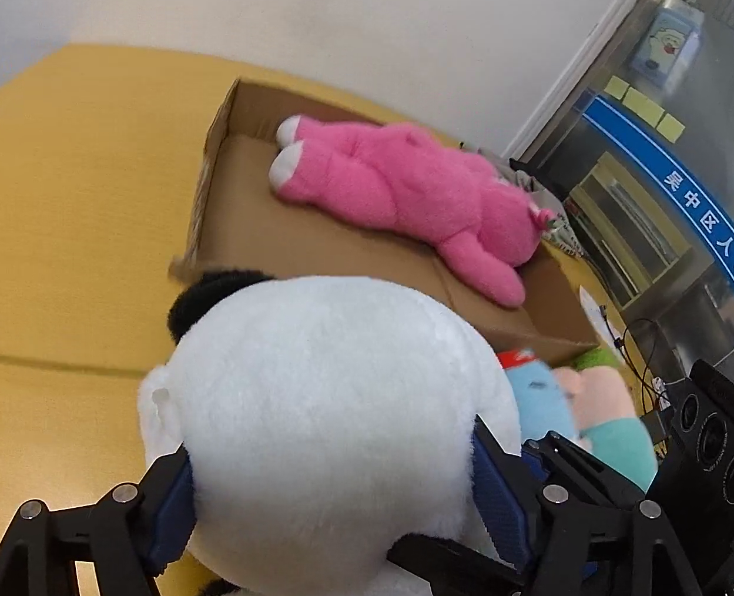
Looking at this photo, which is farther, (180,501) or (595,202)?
(595,202)

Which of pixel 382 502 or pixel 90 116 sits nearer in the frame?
pixel 382 502

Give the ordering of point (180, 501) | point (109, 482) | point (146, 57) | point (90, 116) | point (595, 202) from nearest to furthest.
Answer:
1. point (180, 501)
2. point (109, 482)
3. point (90, 116)
4. point (146, 57)
5. point (595, 202)

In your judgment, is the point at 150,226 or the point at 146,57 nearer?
the point at 150,226

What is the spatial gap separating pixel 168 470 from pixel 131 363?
152 mm

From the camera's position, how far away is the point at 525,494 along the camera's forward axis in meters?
0.07

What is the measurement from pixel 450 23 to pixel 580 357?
2.750 ft

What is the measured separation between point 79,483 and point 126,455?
0.04 meters

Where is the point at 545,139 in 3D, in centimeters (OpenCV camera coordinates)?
(60.4, -53.4, 102.0)

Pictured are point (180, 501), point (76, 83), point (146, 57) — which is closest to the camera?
point (180, 501)

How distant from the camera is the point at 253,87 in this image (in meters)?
0.36

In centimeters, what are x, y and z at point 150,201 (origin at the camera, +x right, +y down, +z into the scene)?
(-19.5, -9.1, 27.8)

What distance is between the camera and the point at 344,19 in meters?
0.66

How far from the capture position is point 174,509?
0.07 metres

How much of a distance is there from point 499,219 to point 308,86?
0.58 meters

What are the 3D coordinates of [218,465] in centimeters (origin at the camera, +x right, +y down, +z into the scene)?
(-3.6, 4.1, 7.7)

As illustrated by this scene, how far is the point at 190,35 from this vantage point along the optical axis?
0.58m

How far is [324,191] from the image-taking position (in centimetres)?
35.4

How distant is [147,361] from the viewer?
0.643 feet

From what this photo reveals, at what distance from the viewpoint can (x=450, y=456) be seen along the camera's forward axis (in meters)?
0.09

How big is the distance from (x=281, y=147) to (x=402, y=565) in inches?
16.00

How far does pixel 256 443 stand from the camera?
3.08 inches

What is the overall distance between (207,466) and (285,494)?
0.02m
